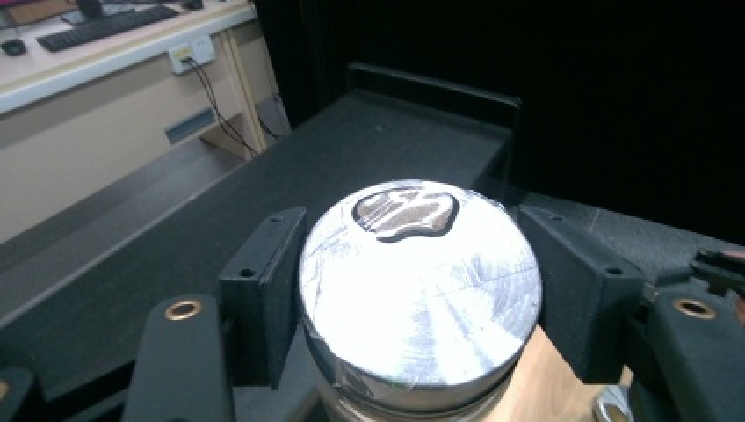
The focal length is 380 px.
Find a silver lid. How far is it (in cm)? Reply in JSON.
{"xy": [420, 282], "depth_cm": 8.1}
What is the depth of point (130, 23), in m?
1.38
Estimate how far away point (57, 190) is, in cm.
130.9
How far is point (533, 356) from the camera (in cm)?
63.0
